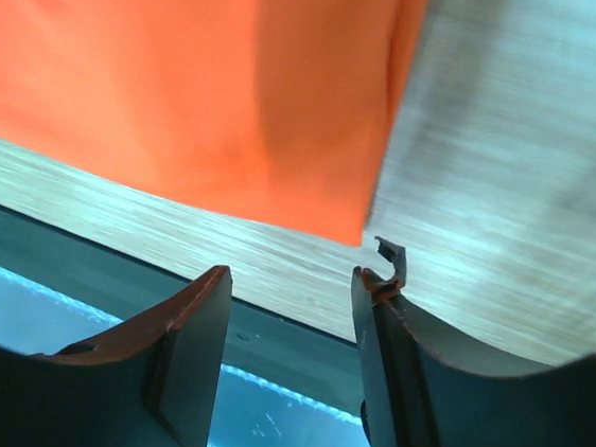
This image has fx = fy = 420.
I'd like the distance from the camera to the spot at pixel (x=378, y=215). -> It's roughly 7.2 inches from the lens.
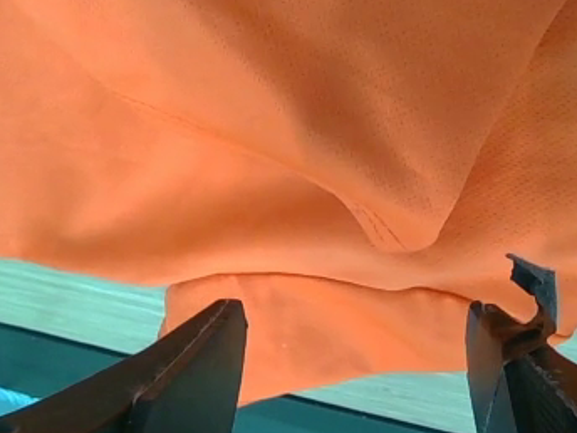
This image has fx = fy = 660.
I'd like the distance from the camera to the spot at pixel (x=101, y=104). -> It's roughly 9.6 inches from the lens.
